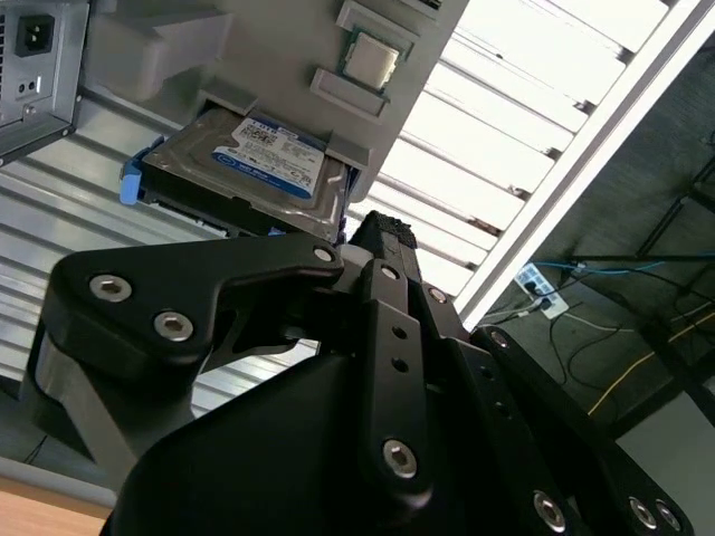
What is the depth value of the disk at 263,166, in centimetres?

The depth is 25.7cm.

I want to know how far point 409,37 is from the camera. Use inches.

Somewhere near 11.7in.

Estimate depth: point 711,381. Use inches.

It's about 57.1in away.

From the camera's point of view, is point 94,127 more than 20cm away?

yes

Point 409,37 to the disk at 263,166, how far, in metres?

Looks like 0.139m.

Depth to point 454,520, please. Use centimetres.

6.6cm from the camera.

